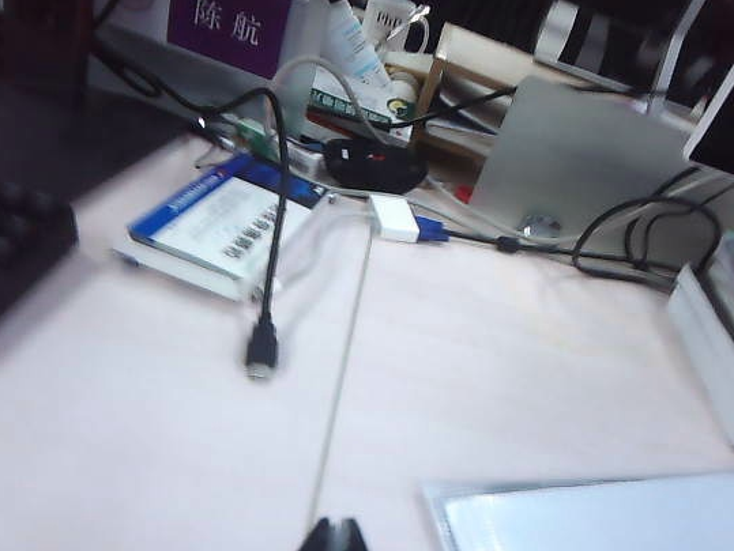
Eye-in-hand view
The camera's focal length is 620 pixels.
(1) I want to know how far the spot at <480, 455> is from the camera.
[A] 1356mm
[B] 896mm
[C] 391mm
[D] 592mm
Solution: [C] 391mm
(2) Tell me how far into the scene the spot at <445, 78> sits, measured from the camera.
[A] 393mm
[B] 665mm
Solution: [B] 665mm
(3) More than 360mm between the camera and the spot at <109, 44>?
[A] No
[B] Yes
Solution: [B] Yes
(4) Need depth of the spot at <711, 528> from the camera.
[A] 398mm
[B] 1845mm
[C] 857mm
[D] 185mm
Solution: [A] 398mm
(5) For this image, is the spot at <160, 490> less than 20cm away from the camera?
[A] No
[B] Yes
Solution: [A] No
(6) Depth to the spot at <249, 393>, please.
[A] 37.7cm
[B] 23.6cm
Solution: [A] 37.7cm
